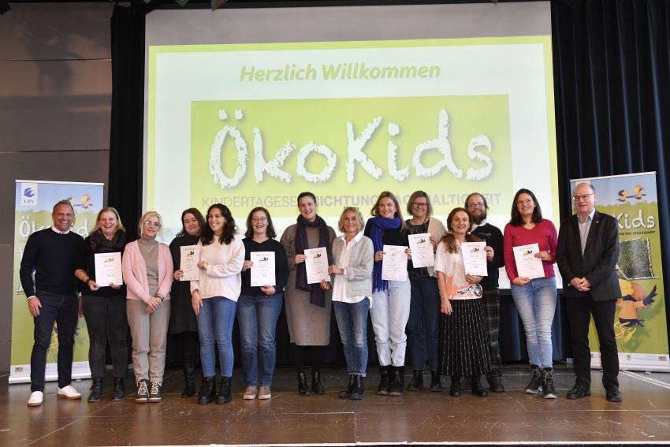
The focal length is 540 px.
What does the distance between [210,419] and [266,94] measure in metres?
3.60

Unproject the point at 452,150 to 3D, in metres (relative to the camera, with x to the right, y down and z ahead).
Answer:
(1.26, -0.78, 5.75)

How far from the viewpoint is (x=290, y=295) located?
14.0ft

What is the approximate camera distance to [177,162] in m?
5.84

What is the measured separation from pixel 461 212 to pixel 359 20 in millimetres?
2963

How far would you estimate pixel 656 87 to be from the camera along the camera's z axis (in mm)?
5922

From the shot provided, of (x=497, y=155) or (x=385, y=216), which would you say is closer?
(x=385, y=216)

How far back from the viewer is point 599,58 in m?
6.09

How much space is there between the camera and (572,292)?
3.95m

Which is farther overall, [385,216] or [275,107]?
[275,107]

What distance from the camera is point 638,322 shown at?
209 inches

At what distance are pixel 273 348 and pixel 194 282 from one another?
0.79 metres

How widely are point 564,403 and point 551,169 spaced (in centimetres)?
275

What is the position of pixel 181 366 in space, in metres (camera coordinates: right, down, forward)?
(-1.69, 1.58, 5.95)

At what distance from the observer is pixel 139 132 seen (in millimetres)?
6160

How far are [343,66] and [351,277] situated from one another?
290 centimetres

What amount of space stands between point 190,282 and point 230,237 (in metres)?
0.51

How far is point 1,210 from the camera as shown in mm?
6270

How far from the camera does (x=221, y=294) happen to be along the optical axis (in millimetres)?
3932

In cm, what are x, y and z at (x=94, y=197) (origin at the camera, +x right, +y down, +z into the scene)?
(-254, -27, 568)

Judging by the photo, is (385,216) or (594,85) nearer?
(385,216)
